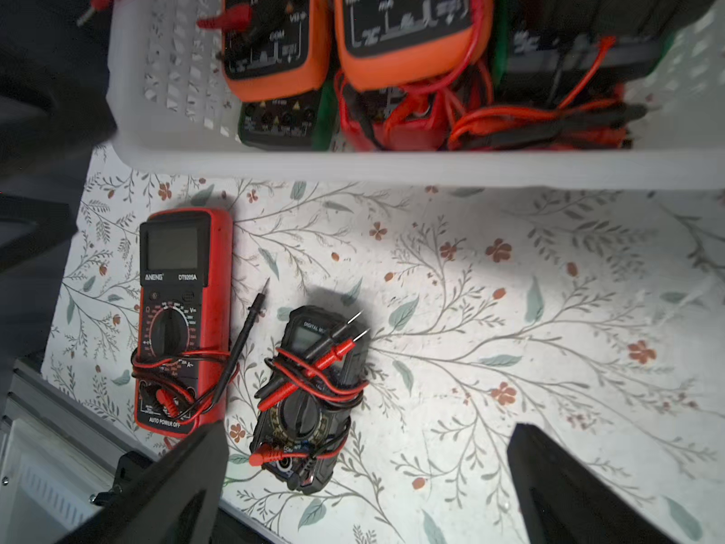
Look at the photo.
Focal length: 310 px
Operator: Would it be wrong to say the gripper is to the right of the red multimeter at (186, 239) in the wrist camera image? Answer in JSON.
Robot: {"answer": "no"}
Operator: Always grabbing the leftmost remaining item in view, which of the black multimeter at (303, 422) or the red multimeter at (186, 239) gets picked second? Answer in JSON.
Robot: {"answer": "the black multimeter"}
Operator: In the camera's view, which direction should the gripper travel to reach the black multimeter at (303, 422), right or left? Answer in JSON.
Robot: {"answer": "left"}
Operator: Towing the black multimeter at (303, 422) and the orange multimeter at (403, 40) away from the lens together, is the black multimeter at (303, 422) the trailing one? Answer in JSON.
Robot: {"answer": "no"}
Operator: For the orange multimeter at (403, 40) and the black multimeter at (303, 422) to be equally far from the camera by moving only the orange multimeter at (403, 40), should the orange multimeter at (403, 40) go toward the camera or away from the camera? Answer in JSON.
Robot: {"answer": "away from the camera"}
